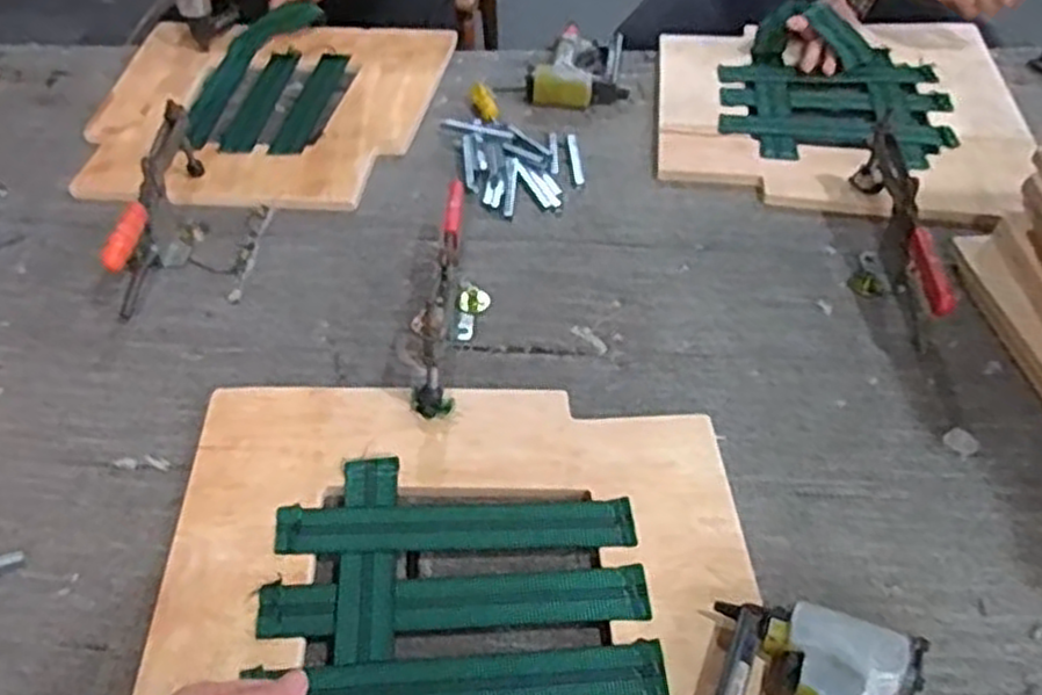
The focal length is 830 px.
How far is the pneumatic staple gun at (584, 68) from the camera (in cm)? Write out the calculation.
Opposite edges: (525, 92), (629, 92)
Physical size ~ 15.3 cm
Size in pixels = 629 - 525 = 104 px
Distance = focal length * physical size / size in pixels = 830 * 15.3 / 104 = 122.1 cm
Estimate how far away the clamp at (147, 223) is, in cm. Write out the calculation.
Opposite edges: (173, 100), (121, 320)
Physical size ~ 26.0 cm
Size in pixels = sqrt((173 - 121)**2 + (320 - 100)**2) = 226 px
Distance = focal length * physical size / size in pixels = 830 * 26.0 / 226 = 95.5 cm
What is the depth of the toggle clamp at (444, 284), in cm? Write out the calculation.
Opposite edges: (452, 180), (437, 418)
Physical size ~ 24.1 cm
Size in pixels = sqrt((452 - 437)**2 + (418 - 180)**2) = 238 px
Distance = focal length * physical size / size in pixels = 830 * 24.1 / 238 = 84.0 cm
